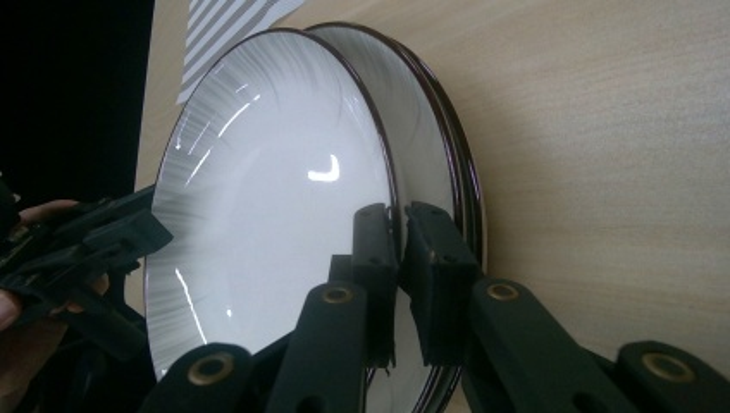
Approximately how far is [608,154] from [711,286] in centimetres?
4.2

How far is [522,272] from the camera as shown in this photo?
125 mm

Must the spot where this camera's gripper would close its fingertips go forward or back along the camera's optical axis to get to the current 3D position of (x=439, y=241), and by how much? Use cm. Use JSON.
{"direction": "back", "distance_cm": 3.4}

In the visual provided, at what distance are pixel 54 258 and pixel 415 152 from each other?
0.21 metres

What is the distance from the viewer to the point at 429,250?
0.08 m

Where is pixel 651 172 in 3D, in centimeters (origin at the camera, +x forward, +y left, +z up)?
(10.1, -7.8, 0.9)

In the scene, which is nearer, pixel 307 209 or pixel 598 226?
pixel 598 226

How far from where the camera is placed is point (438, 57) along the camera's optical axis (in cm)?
15.9

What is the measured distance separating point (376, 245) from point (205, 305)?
0.610 feet

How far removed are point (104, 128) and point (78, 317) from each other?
1226 mm

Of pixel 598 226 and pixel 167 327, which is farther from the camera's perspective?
pixel 167 327

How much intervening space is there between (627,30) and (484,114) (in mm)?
48

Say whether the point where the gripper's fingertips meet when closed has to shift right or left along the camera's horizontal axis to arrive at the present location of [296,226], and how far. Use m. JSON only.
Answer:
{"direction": "left", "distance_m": 0.045}

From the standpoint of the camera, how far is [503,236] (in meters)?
0.13

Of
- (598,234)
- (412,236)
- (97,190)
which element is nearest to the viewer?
(412,236)

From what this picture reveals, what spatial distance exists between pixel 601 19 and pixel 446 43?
59 millimetres

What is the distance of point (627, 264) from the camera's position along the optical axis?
104 mm

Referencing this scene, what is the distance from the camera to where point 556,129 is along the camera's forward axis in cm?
12.1

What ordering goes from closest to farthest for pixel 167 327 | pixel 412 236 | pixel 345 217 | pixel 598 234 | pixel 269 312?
pixel 412 236 → pixel 598 234 → pixel 345 217 → pixel 269 312 → pixel 167 327

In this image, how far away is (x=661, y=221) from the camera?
9.9 centimetres

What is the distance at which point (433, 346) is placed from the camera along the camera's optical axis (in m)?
0.08

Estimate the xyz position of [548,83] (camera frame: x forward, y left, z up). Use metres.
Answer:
(0.124, -0.061, 0.041)

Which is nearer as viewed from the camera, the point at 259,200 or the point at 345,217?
the point at 345,217

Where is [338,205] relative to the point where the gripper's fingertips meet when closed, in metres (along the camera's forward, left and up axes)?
(0.065, 0.021, 0.007)

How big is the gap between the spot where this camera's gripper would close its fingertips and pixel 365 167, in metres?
0.06

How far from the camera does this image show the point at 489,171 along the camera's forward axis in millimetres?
137

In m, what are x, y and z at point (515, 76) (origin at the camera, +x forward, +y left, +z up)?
(0.133, -0.054, 0.046)
